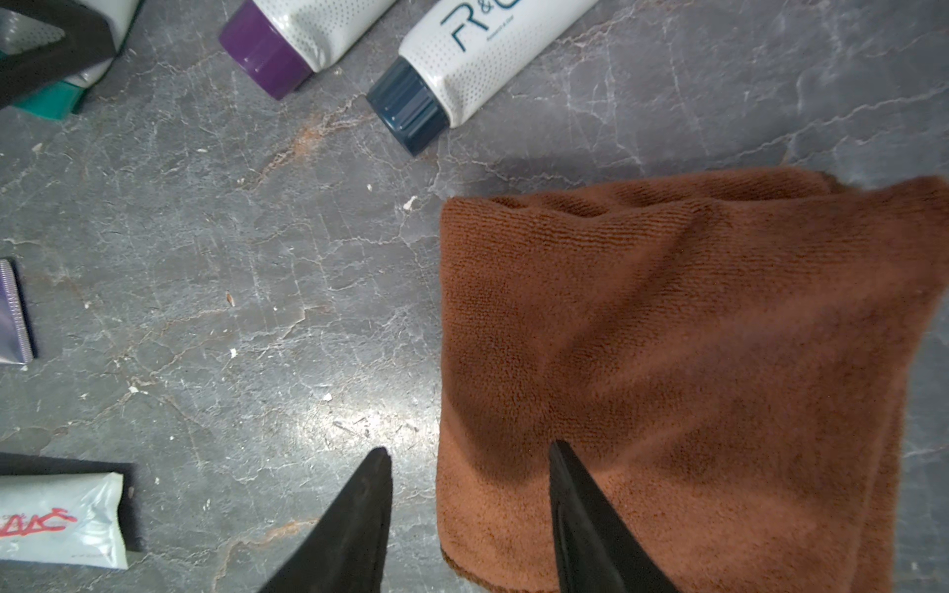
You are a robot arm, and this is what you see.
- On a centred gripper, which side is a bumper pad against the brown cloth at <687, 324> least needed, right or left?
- Left
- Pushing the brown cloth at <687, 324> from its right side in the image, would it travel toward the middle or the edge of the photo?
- The middle
